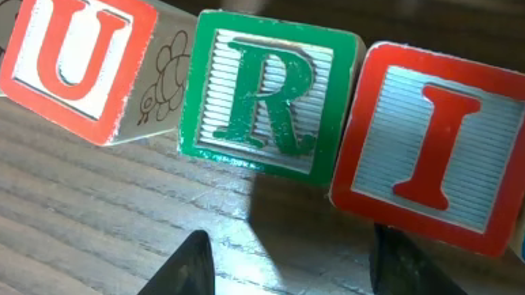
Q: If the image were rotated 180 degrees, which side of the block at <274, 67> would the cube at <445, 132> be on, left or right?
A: left
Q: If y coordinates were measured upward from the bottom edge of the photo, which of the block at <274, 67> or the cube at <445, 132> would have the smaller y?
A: the cube
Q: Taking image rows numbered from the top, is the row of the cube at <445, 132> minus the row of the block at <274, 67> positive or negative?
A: positive
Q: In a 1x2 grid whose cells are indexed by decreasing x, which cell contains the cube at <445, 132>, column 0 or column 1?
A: column 0
